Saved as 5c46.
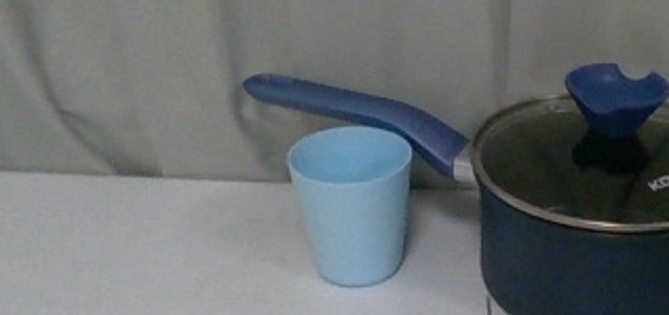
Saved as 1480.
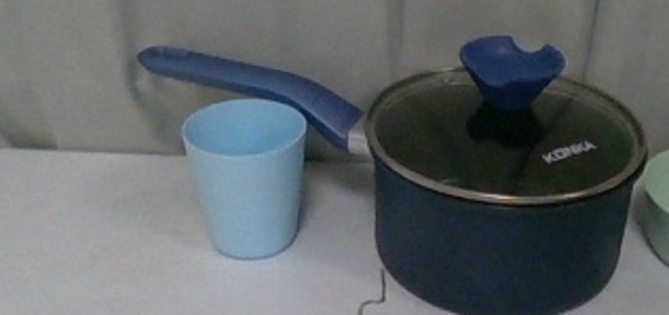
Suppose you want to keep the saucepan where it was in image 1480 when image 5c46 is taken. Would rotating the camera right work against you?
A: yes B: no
B

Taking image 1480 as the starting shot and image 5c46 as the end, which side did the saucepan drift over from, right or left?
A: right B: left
B

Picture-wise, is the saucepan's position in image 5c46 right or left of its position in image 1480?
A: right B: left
A

